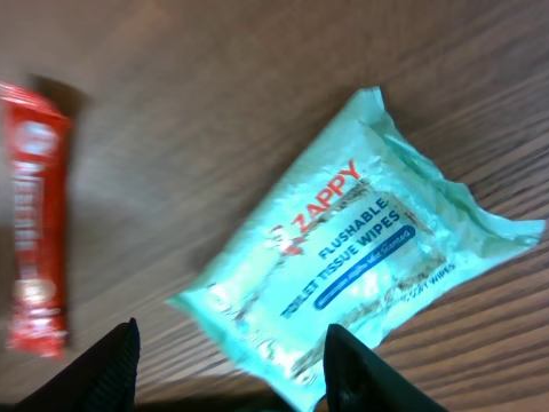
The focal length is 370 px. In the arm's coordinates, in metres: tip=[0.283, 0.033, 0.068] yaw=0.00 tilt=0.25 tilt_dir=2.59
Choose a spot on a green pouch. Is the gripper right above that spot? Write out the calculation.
Green pouch: at (367, 235)
Spot straight below the gripper: (262, 251)
Error right in the image ≈ 0.038 m
Error up in the image ≈ 0.011 m
Image right, in the arm's axes = (cos(yaw), sin(yaw)) = (cos(0.00), sin(0.00)) = (1.000, 0.000)
Image up, in the arm's axes = (-sin(yaw), cos(yaw)) = (0.000, 1.000)
Move = error right · image right + error up · image up = 0.038 · (1.000, 0.000) + 0.011 · (0.000, 1.000) = (0.038, 0.011) m
Target = tip + move = (0.283, 0.033) + (0.038, 0.011) = (0.321, 0.044) m
Length of the move = √(0.038² + 0.011²) = 0.040 m
Lined up (within 0.02 m)? 0.040 ≥ 0.02, so no
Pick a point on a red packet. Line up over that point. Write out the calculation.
Red packet: at (34, 125)
Spot straight below the gripper: (262, 251)
Error right in the image ≈ -0.110 m
Error up in the image ≈ 0.045 m
Image right, in the arm's axes = (cos(yaw), sin(yaw)) = (cos(0.00), sin(0.00)) = (1.000, 0.000)
Image up, in the arm's axes = (-sin(yaw), cos(yaw)) = (0.000, 1.000)
Move = error right · image right + error up · image up = -0.110 · (1.000, 0.000) + 0.045 · (0.000, 1.000) = (-0.110, 0.045) m
Target = tip + move = (0.283, 0.033) + (-0.110, 0.045) = (0.173, 0.078) m
Length of the move = √((-0.110)² + 0.045²) = 0.119 m
Already lined up (within 0.02 m)? 0.119 ≥ 0.02, so no
